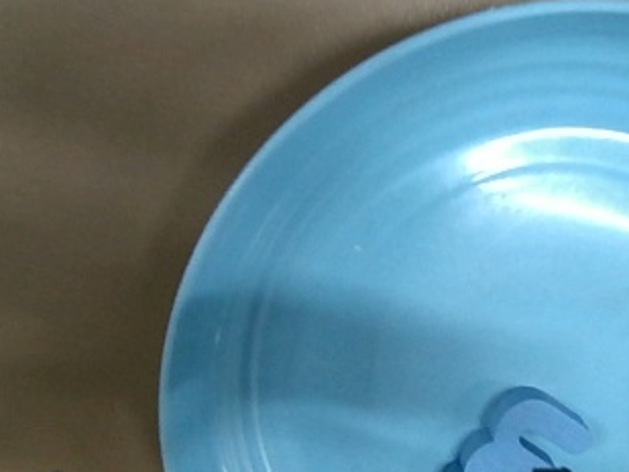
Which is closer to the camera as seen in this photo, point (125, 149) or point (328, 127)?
point (328, 127)

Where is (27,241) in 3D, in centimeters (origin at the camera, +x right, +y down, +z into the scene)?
(-7.4, 0.1, 20.6)

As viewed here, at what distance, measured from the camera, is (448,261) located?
19.8cm

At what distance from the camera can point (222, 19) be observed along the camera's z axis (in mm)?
192

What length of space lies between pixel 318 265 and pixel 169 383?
45 millimetres

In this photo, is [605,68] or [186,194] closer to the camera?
[605,68]

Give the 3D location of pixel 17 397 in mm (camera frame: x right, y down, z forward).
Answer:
(-79, 43, 215)

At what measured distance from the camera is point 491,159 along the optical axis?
19.1 centimetres

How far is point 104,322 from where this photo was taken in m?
0.210

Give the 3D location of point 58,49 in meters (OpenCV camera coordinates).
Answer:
(-0.063, -0.046, 0.196)

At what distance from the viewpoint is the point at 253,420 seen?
0.671ft

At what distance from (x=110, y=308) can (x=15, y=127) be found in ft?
0.171

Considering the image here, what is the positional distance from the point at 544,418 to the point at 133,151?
0.124 metres

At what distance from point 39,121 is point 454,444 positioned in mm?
135

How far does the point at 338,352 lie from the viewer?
203 mm

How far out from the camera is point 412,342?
0.202m

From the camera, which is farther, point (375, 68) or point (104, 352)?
point (104, 352)

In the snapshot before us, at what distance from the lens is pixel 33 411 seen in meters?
0.216

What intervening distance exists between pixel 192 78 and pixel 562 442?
0.434 feet

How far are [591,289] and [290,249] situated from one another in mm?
77

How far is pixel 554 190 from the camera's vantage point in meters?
0.193
